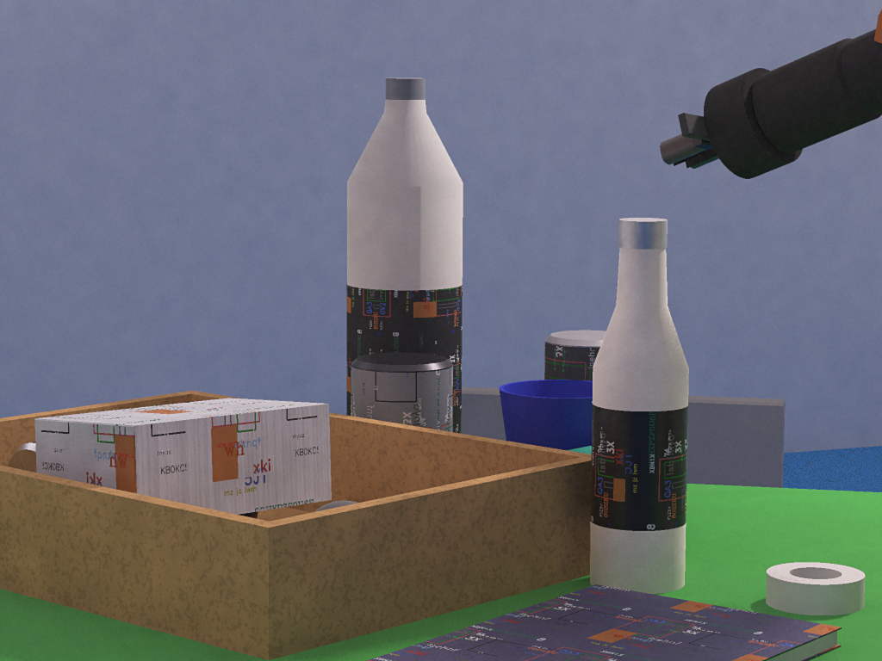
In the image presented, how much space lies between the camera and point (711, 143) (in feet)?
5.346

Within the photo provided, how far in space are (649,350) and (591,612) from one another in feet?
0.576

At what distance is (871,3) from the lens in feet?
18.459

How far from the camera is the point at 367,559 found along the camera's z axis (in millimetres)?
1352

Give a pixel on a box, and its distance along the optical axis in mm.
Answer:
(197, 452), 1447 mm

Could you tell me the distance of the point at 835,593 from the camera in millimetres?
1407

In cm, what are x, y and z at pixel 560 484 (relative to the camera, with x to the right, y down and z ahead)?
(7.5, 9.7, 147.8)

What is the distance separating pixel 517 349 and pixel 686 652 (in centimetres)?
409.6

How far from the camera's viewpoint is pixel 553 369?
1.735m

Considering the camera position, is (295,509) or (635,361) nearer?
(635,361)

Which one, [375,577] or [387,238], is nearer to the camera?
[375,577]

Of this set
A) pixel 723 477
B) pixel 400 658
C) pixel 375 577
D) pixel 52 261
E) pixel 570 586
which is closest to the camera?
pixel 400 658

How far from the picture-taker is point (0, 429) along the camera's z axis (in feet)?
5.358

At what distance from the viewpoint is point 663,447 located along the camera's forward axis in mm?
1449

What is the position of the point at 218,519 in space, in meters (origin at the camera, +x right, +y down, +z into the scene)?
(-0.125, 0.106, 1.319)

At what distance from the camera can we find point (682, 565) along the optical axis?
147.4cm

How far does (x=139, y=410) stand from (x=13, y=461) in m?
0.129

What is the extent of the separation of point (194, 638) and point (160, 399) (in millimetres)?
422
